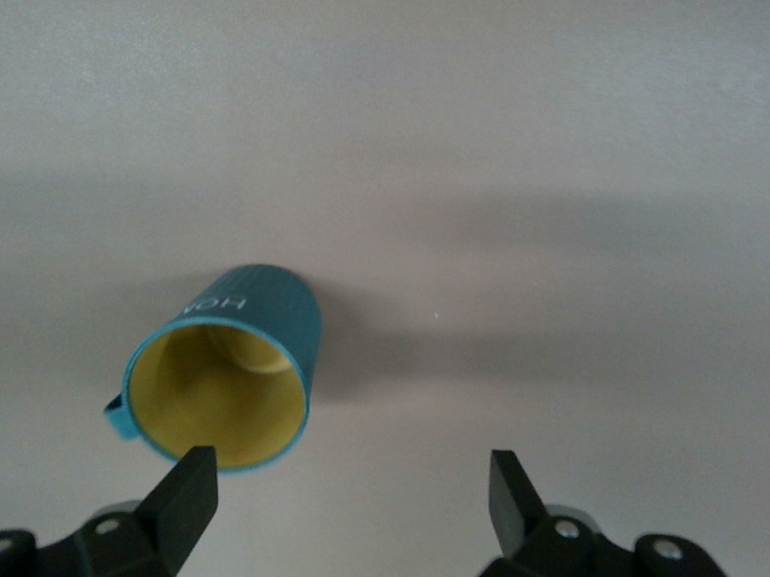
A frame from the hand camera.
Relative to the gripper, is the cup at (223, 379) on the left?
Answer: yes
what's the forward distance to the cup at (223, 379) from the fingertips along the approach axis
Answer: 5.0 in
